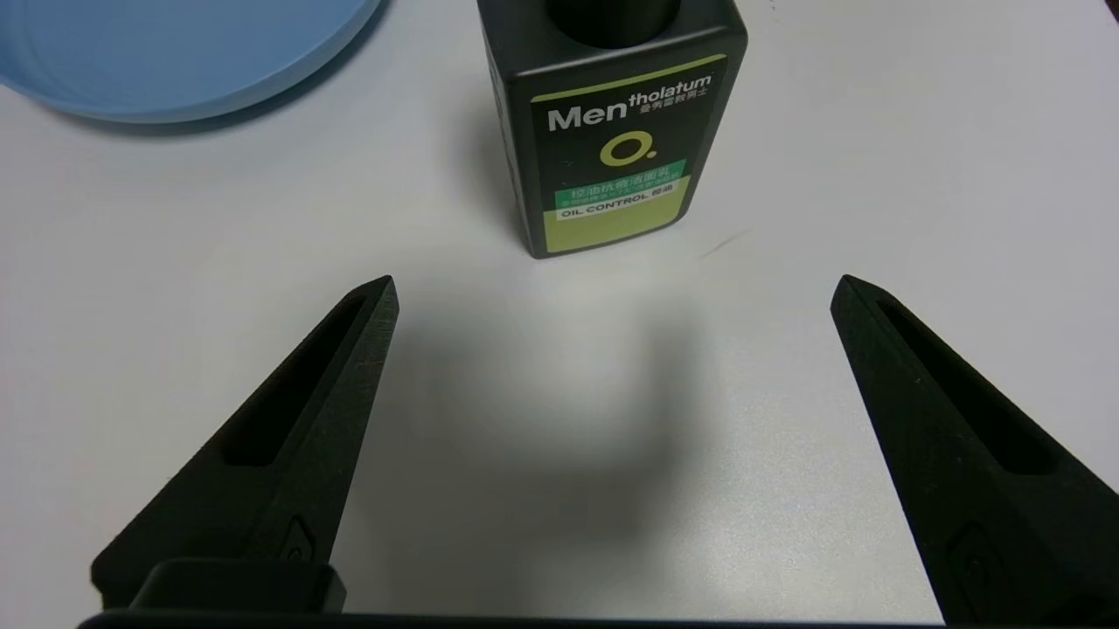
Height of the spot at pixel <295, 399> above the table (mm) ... 121
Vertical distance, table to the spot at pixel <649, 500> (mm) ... 0
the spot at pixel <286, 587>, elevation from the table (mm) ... 144
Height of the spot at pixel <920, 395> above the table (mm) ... 119
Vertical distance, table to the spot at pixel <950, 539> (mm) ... 120
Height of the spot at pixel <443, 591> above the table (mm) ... 0
